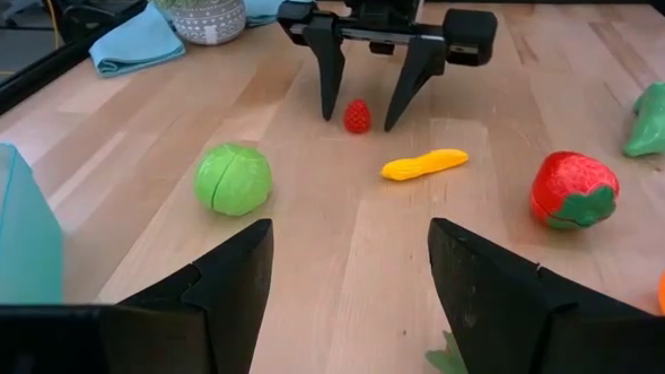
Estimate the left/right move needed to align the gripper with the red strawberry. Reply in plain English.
Compared with the fingertips, the red strawberry sits off to the side by 0.133 m right.

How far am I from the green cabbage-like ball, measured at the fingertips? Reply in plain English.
Distance from the claw tips to the green cabbage-like ball is estimated at 0.136 m.

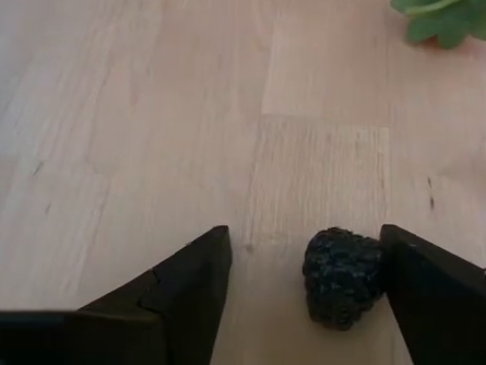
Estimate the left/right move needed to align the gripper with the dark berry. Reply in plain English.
Compared with the fingertips, the dark berry sits off to the side by 0.008 m right.

